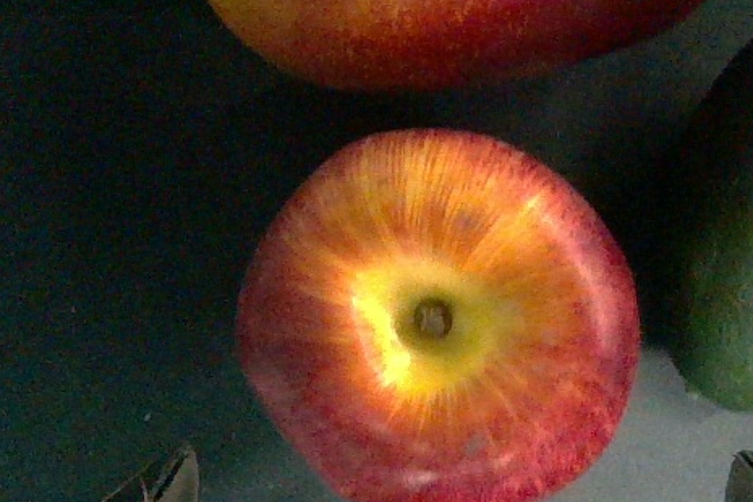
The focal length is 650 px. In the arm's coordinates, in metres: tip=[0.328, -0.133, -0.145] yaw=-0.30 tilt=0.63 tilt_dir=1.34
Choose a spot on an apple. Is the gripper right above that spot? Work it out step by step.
Apple: pixel (439, 321)
Going straight down, the gripper lands at: (457, 467)
Gap right in the picture: about -0.003 m
Gap up in the picture: about 0.024 m
Picture right, in the arm's axes = (cos(yaw), sin(yaw)) = (cos(-0.30), sin(-0.30)) = (0.955, -0.296)
Picture up, in the arm's axes = (-sin(yaw), cos(yaw)) = (0.296, 0.955)
Move = gap right * picture right + gap up * picture up = -0.003 * (0.955, -0.296) + 0.024 * (0.296, 0.955) = (0.004, 0.024) m
New position = tip + move = (0.328, -0.133) + (0.004, 0.024) = (0.332, -0.109) m
Length of the move = sqrt(0.004^2 + 0.024^2) = 0.024 m
Lined up (within 0.02 m)? 0.024 >= 0.02, so no
